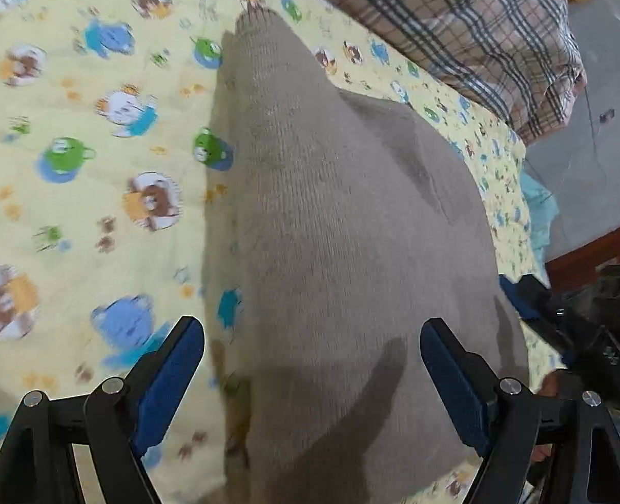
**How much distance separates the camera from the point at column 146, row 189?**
12.7 cm

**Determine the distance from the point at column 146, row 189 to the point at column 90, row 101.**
5.5 cm

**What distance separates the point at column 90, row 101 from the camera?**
11.2 cm

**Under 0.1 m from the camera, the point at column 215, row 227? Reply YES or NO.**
NO

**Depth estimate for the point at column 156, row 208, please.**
12.8 cm

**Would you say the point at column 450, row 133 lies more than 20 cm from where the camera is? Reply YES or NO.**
YES

